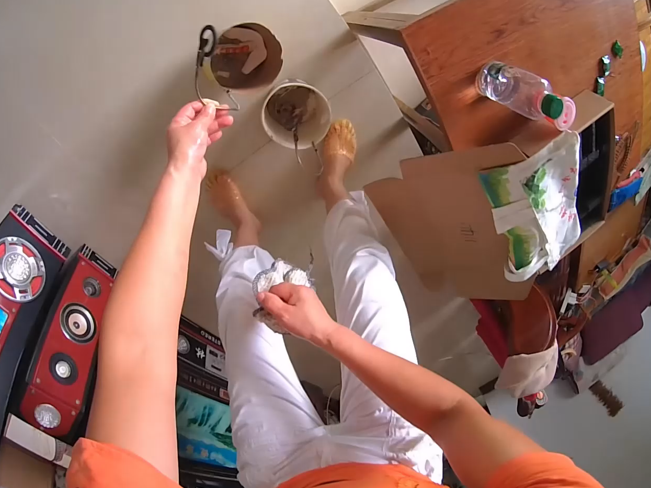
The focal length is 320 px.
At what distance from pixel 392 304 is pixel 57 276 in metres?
0.955

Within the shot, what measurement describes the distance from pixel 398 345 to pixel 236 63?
653 mm

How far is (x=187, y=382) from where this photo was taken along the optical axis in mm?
1004

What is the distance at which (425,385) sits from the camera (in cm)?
35.8

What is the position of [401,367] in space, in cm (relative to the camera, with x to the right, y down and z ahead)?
(9.7, 15.7, 38.0)

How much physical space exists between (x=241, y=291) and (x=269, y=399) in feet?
0.699

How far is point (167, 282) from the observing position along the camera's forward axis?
291 mm

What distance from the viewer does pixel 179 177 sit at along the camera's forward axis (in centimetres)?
33.2

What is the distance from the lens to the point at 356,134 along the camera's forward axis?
0.813 meters

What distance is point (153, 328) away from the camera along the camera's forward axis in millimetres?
263

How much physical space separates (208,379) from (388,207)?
0.913 metres

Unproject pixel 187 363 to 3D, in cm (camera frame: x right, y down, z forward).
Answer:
(-50.0, 45.3, 105.2)

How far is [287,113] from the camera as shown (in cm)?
73.4

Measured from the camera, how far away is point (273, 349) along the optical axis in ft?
1.844

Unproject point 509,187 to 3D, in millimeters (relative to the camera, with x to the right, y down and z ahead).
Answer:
(324, -91, 490)

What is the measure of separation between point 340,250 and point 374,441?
14.57 inches

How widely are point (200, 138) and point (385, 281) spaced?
0.391 metres

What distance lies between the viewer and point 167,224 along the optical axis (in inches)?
12.17
